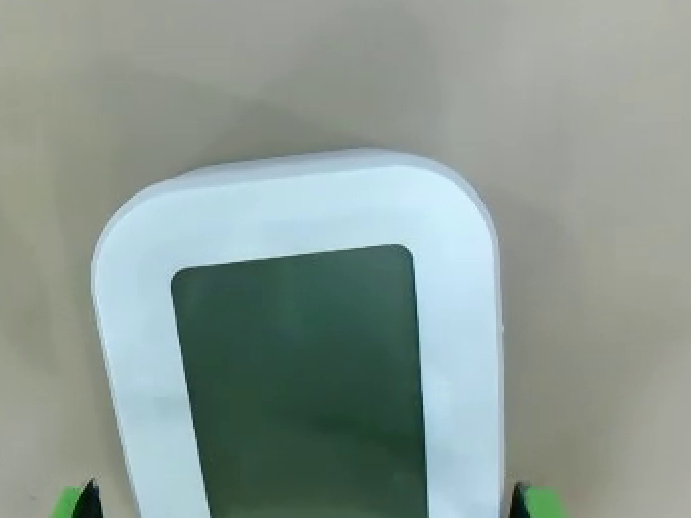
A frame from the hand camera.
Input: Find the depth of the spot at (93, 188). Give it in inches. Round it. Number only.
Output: 6
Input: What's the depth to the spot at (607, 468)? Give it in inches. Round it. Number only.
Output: 7
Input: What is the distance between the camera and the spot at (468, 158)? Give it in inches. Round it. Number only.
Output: 6
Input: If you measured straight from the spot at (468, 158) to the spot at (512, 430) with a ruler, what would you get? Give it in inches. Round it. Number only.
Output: 3
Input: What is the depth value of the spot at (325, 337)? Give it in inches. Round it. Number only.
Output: 5
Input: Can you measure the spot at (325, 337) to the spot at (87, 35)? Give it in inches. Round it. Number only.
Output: 4
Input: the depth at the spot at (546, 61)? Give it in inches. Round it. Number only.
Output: 6
